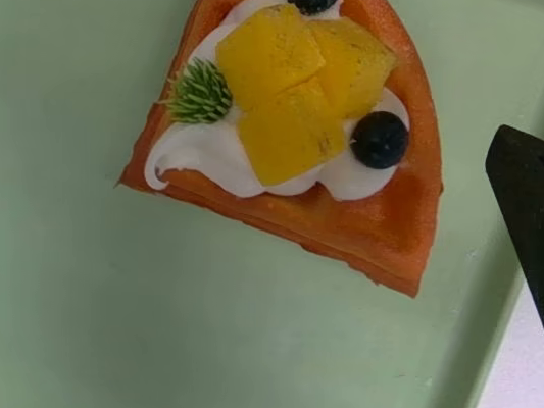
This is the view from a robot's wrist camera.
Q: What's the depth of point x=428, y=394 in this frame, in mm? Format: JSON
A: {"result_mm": 213}
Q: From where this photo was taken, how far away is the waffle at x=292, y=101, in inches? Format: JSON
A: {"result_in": 5.6}
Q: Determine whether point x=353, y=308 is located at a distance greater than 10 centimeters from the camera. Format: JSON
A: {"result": true}
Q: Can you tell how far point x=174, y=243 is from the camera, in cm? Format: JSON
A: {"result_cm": 20.5}
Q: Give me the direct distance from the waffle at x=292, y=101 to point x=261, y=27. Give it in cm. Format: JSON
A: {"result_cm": 1.8}
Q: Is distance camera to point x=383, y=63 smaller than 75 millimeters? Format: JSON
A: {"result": false}
